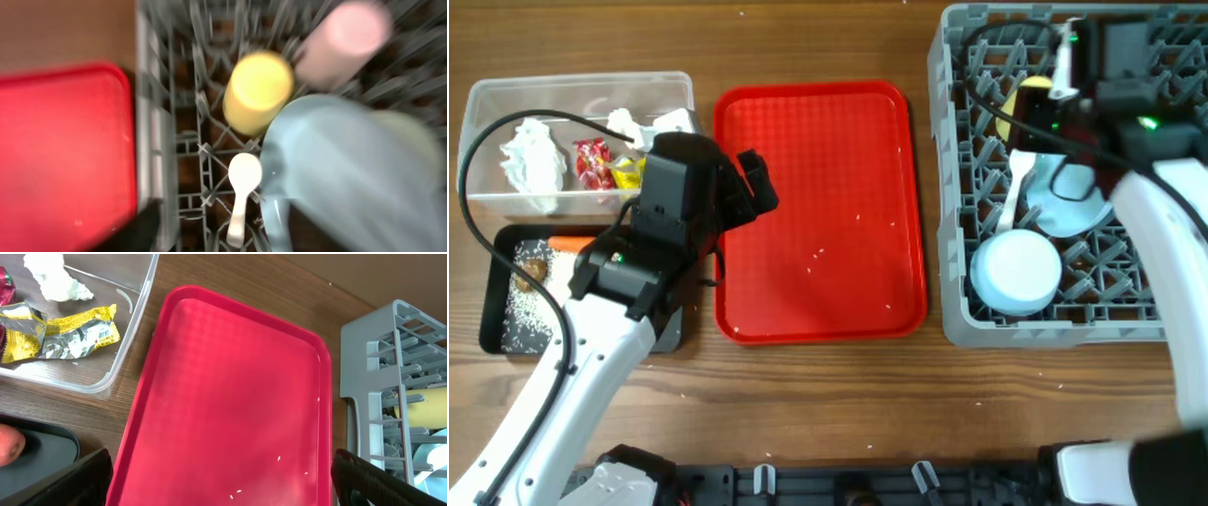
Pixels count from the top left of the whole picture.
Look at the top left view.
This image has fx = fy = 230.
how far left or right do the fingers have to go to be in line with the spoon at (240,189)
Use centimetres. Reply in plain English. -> 1.9 centimeters to the right.
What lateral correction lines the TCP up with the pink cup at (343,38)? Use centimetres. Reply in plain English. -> 11.2 centimeters to the right, approximately.
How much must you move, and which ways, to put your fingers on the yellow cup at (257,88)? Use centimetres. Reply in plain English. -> 3.3 centimeters to the right, 1.5 centimeters up and 13.3 centimeters forward.
